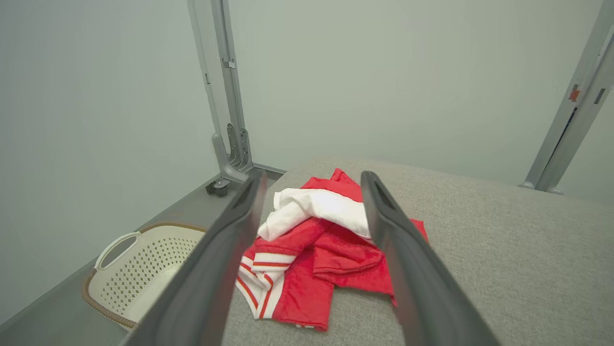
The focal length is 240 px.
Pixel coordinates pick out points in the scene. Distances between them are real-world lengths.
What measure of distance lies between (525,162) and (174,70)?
3.365ft

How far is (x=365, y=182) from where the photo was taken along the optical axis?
102 mm

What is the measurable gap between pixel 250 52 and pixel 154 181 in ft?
1.749

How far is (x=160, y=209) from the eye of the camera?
744 millimetres

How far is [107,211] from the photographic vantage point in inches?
23.66

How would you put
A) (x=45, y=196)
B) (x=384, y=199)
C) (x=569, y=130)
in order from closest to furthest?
(x=384, y=199), (x=45, y=196), (x=569, y=130)

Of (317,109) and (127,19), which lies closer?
(127,19)

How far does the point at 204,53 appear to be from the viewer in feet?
2.604

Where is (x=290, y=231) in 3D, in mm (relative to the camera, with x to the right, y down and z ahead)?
(-17, 71, 252)

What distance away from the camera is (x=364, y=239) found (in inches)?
9.68

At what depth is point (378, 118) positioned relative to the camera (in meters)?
0.725

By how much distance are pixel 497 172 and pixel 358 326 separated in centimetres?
66.4

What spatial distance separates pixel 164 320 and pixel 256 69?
0.885 m

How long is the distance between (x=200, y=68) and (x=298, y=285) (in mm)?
791

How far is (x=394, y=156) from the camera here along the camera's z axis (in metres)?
0.753

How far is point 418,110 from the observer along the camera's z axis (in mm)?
662

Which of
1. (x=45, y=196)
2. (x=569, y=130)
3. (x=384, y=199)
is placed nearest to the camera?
(x=384, y=199)

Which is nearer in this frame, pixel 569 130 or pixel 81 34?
pixel 81 34

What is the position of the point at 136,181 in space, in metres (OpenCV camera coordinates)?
(-0.487, 0.047, 0.657)

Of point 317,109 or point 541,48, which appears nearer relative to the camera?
point 541,48

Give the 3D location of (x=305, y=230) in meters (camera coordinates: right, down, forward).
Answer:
(-0.001, 0.070, 0.250)

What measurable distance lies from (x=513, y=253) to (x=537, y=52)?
511mm

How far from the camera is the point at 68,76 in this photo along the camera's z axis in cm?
47.8
